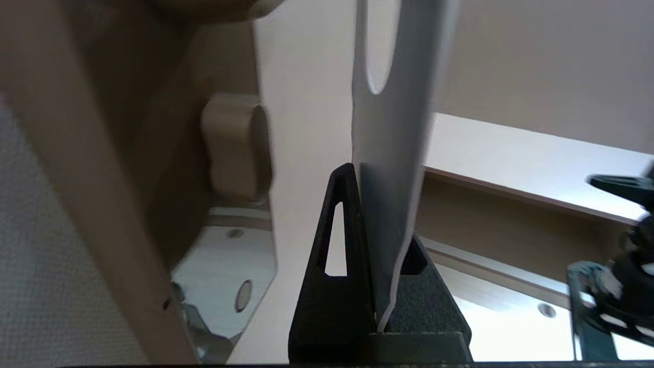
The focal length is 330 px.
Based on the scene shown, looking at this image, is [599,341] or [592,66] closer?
[599,341]

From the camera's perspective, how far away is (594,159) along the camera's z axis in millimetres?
1152

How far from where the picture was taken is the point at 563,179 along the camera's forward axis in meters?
1.070

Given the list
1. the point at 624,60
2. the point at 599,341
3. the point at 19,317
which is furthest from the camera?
the point at 624,60

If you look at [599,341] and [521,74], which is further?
[521,74]

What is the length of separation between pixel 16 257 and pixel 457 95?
1524 millimetres

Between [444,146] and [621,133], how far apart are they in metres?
0.599

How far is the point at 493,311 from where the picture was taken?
3.683 feet

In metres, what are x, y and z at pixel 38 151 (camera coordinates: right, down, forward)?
(-0.076, -0.010, 0.085)

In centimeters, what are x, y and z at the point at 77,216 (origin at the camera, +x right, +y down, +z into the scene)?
(-7.6, 0.8, 9.9)

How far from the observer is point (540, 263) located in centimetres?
122.1

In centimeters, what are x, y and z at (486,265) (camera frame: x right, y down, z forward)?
(57.4, 27.6, 121.0)

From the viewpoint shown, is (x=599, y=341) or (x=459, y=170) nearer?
(x=599, y=341)

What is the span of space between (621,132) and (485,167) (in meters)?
0.507

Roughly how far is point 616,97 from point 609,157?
205 millimetres

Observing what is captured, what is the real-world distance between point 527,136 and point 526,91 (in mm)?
171

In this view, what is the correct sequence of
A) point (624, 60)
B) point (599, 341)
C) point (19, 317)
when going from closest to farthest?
point (19, 317) → point (599, 341) → point (624, 60)

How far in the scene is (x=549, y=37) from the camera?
112.1cm

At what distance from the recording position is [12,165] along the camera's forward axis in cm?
8.1

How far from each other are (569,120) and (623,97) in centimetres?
16.1

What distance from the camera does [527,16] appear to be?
1.124 meters

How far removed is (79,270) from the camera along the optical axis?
0.340ft

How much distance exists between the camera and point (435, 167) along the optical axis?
1.130m
